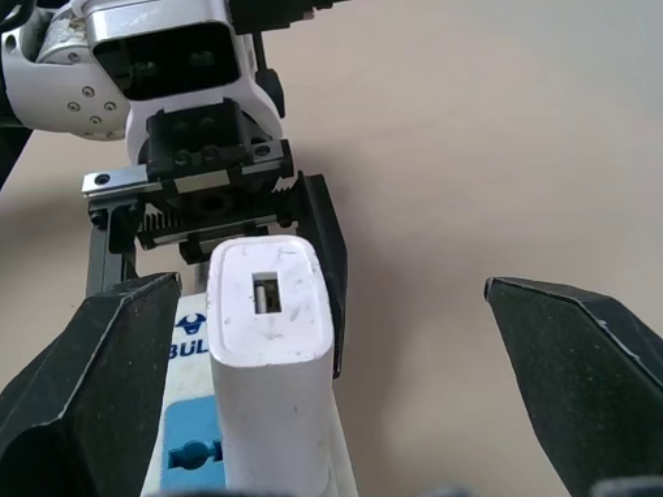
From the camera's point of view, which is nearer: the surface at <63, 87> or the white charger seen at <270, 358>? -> The white charger seen at <270, 358>.
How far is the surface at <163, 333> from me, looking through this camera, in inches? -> 4.0in.
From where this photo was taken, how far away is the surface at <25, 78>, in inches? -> 9.5in.
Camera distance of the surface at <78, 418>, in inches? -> 2.3in.
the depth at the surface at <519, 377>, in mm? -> 97mm.
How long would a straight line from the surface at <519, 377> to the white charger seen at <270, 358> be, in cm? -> 4.7cm.
